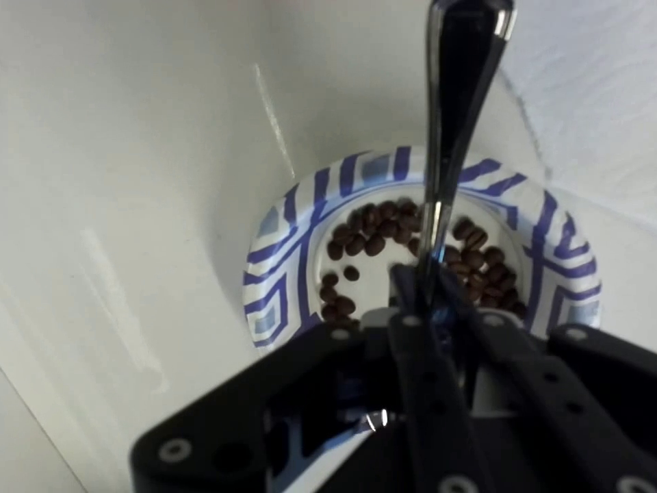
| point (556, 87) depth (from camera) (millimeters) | 192 |
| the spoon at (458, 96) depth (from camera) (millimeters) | 126 |
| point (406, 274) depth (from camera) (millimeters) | 160 |
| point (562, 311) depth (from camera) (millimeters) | 209 |
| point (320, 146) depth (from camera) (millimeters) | 221 |
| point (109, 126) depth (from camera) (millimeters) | 235 |
